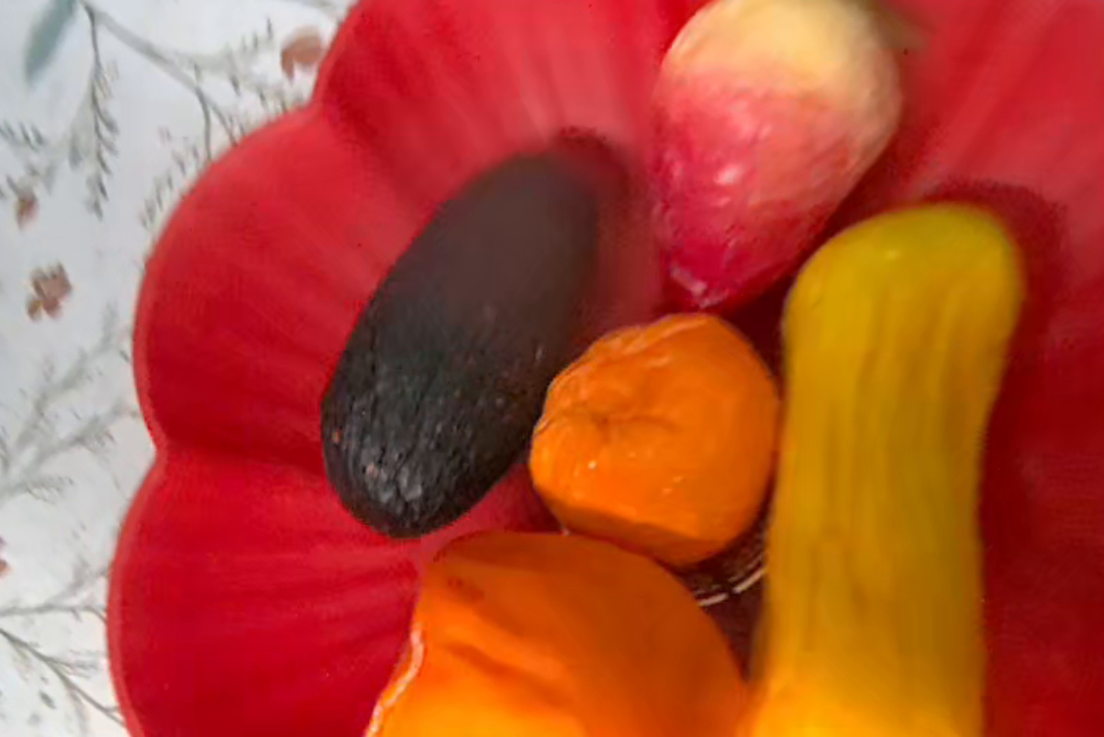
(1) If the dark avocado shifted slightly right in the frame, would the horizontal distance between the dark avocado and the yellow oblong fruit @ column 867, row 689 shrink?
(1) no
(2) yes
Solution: (2)
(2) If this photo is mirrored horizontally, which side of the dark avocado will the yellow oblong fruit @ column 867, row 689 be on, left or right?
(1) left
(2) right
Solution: (1)
